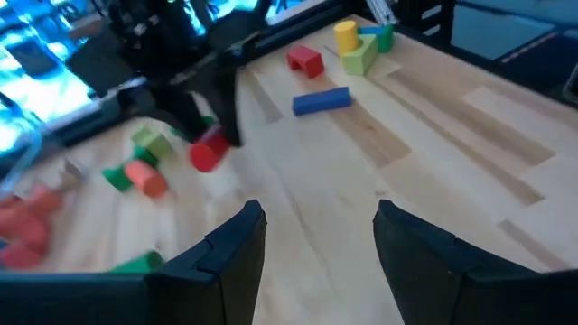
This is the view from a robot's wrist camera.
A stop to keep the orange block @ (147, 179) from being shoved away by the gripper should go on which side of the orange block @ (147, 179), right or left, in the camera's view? left
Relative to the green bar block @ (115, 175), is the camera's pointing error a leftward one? no
